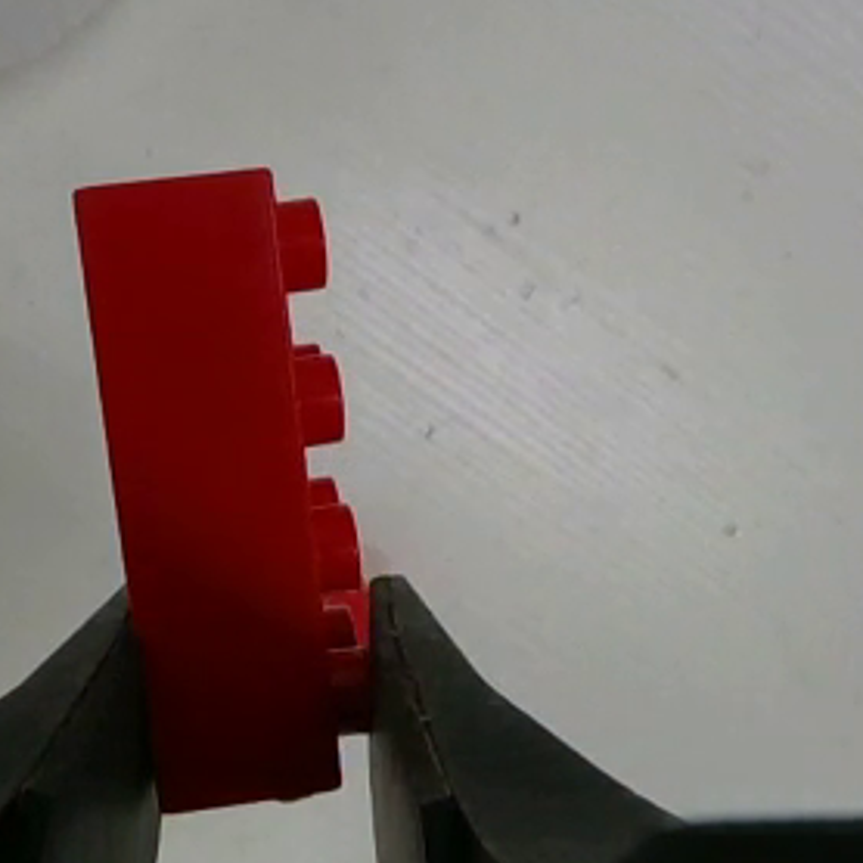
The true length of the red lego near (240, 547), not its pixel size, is 6.3cm.
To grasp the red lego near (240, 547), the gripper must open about 1.9cm.
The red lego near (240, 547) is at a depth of 12.1cm.
